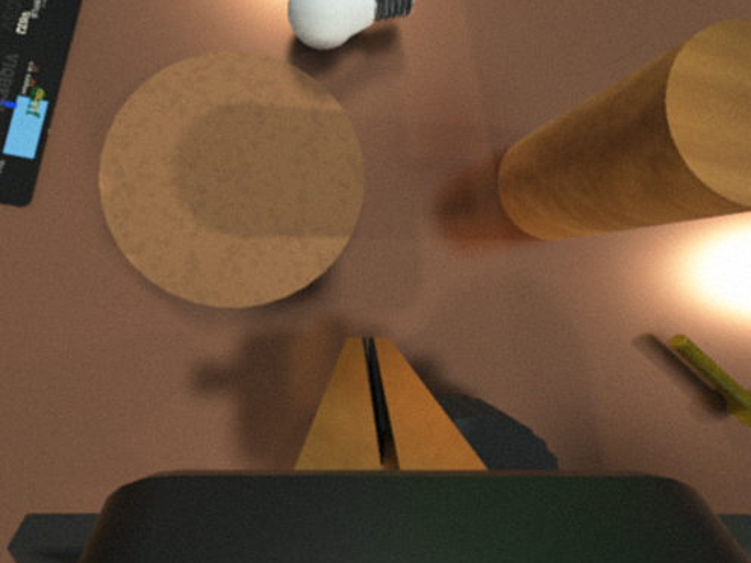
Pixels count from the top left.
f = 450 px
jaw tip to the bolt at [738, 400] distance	136 millimeters.
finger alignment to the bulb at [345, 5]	Left: 5 millimeters / up: 80 millimeters.
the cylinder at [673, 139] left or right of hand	Right.
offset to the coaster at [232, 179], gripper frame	Left: 42 millimeters / up: 30 millimeters / forward: 49 millimeters.
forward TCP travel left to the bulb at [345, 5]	66 millimeters.
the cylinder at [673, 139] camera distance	88 millimeters.
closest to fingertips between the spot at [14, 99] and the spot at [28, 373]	The spot at [28, 373].
